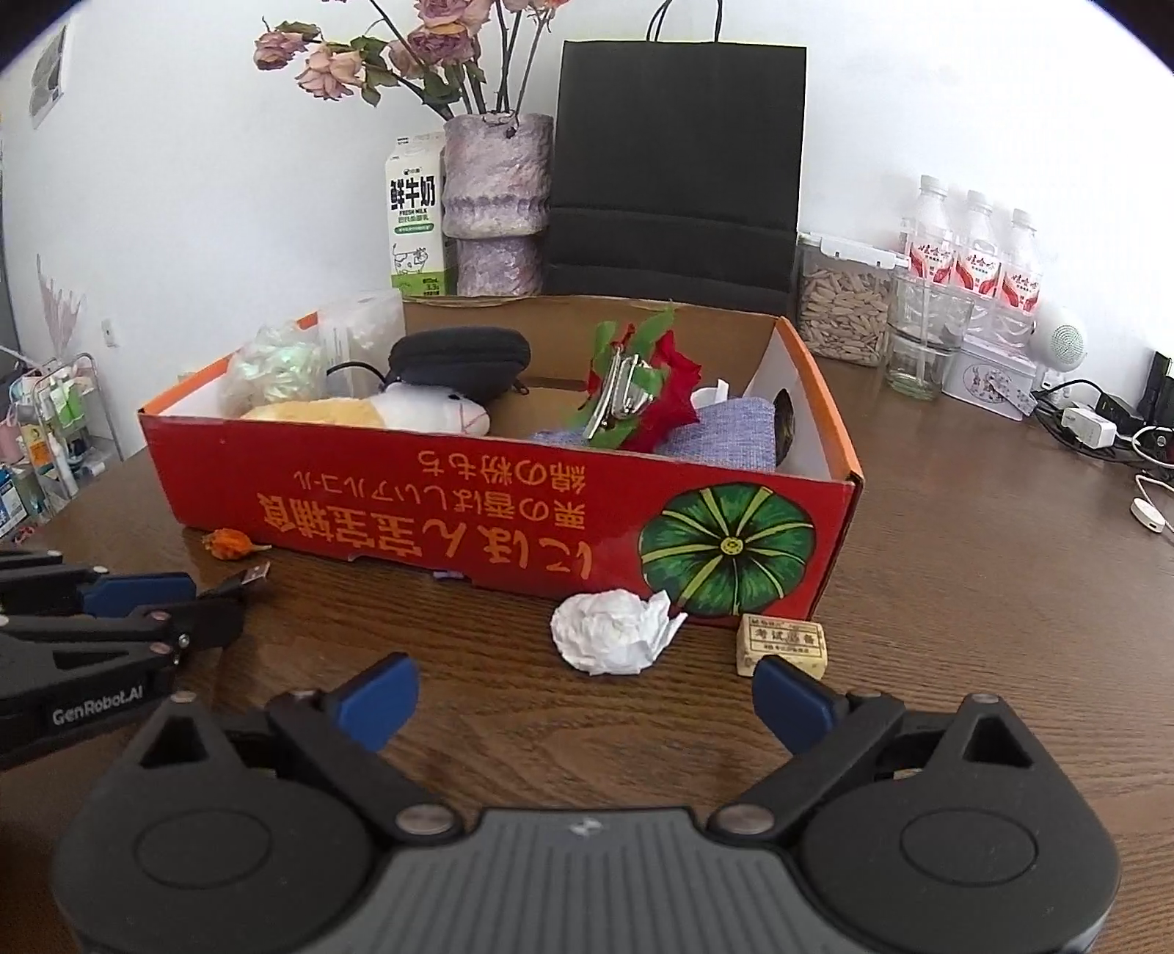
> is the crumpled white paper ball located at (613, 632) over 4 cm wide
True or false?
false
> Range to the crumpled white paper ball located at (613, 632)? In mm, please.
approximately 180 mm
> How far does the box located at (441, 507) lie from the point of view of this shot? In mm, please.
approximately 194 mm
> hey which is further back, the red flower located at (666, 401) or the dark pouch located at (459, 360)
the dark pouch
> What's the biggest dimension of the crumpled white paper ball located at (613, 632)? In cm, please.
approximately 4.4 cm
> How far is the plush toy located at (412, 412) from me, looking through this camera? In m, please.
approximately 0.252 m
